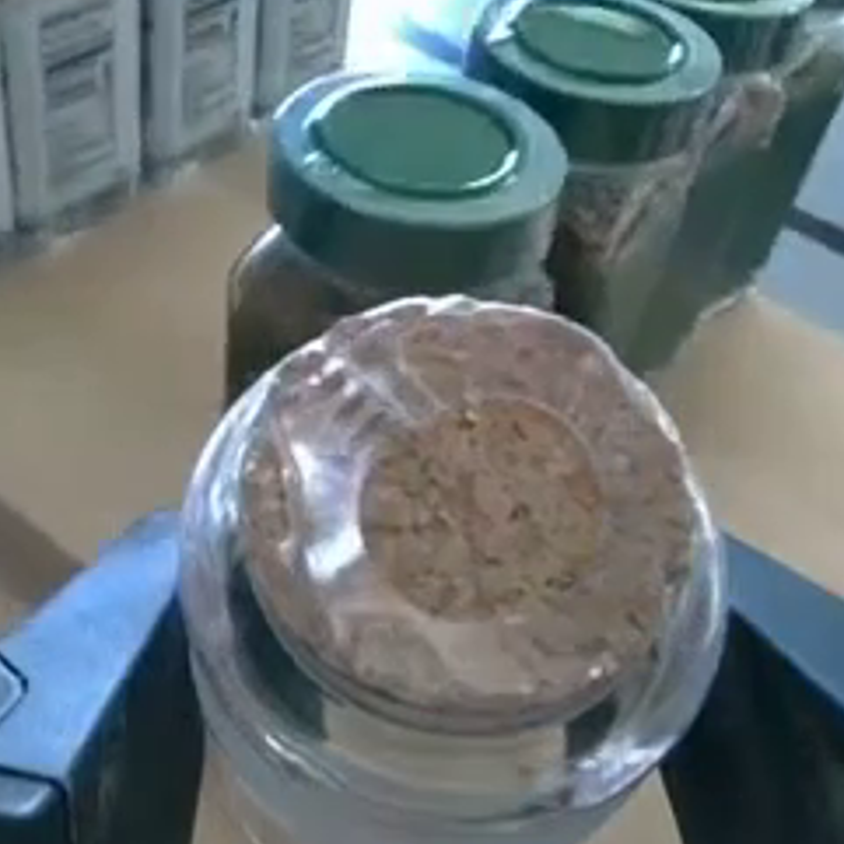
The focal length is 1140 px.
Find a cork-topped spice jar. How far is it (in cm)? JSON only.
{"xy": [453, 569], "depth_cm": 7.0}
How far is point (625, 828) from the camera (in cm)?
20.5
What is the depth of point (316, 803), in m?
0.072
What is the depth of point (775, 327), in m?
0.313
